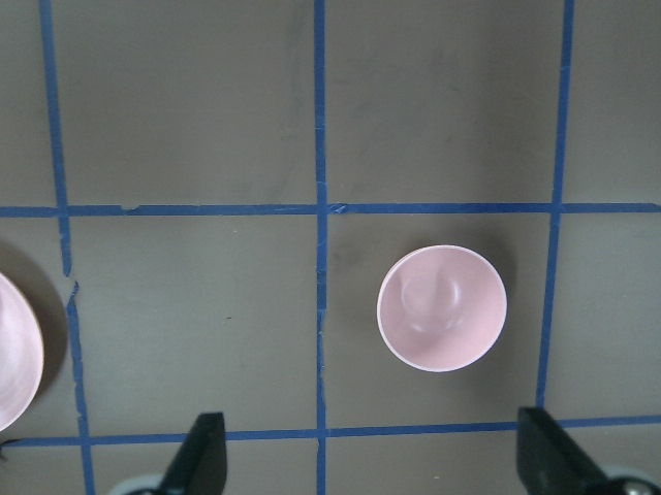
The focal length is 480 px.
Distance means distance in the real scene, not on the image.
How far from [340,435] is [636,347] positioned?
0.330 m

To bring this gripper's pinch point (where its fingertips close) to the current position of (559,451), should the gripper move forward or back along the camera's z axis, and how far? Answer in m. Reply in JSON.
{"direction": "back", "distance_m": 0.041}

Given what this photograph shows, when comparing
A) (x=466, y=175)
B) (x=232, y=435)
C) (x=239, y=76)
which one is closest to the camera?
(x=239, y=76)

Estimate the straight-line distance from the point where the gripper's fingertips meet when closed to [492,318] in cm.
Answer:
31.8

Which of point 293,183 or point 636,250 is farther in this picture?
point 636,250

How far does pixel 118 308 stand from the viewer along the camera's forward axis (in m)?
0.464

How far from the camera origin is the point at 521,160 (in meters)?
0.466

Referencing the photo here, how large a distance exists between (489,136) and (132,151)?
1.098 ft

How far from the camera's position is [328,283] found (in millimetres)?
476

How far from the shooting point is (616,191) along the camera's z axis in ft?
1.568

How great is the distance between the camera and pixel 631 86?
0.460 m

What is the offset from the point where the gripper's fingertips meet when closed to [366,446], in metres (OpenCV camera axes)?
(0.024, 0.152, 0.349)

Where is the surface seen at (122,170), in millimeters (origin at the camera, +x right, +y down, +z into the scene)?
(-193, -73, 442)

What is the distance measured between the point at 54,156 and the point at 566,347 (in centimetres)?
54.0

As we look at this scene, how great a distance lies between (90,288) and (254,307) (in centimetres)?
15.7

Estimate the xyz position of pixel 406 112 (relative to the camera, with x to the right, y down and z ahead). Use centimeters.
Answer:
(7.0, -12.8, 45.1)

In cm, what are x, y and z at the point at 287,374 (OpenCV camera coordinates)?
(-4.5, 12.8, 48.9)

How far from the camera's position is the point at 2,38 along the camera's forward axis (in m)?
0.415

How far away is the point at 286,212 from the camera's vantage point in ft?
1.508

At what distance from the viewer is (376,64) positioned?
1.446ft

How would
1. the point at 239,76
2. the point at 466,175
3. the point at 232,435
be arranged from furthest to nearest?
the point at 232,435
the point at 466,175
the point at 239,76

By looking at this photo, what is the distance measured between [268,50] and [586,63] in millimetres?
300

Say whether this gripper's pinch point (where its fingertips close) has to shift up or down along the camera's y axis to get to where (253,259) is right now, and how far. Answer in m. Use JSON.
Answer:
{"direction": "up", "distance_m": 0.048}

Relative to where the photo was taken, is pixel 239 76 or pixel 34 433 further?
pixel 34 433

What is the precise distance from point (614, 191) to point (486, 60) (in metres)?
0.184

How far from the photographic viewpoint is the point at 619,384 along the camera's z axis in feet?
1.697

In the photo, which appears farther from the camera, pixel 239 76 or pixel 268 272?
pixel 268 272
